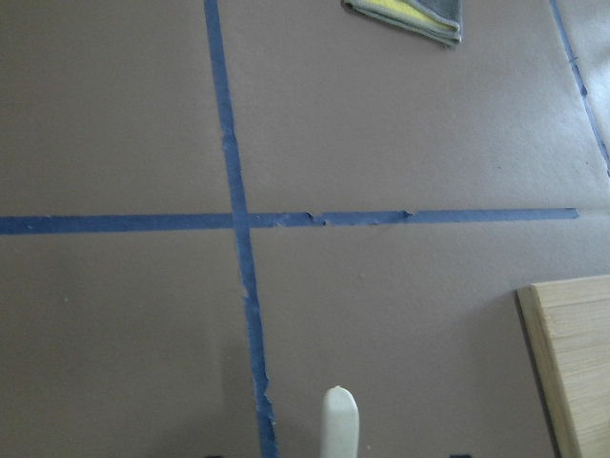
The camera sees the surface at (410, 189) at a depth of 336 millimetres.
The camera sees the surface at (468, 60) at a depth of 407 millimetres.
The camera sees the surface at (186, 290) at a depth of 252 millimetres.
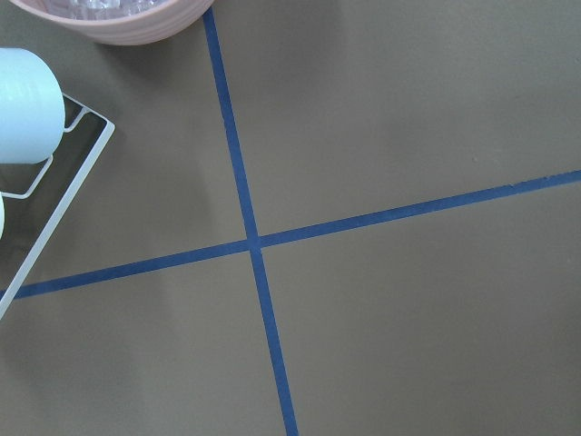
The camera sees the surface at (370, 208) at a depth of 370 millimetres.
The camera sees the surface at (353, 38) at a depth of 379 millimetres.
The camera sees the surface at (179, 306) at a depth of 360 millimetres.
